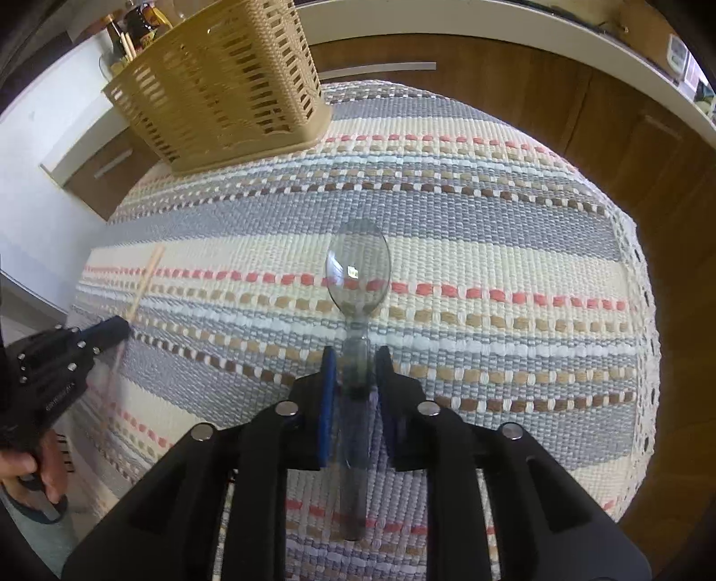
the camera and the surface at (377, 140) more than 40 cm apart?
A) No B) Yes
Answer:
A
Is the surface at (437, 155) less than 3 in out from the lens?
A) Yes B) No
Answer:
B
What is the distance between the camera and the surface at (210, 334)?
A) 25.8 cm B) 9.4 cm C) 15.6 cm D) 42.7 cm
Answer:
C
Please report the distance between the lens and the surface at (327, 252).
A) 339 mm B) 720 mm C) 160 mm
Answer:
C
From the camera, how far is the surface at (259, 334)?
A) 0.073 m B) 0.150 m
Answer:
B
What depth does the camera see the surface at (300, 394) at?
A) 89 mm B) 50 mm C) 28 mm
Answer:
A
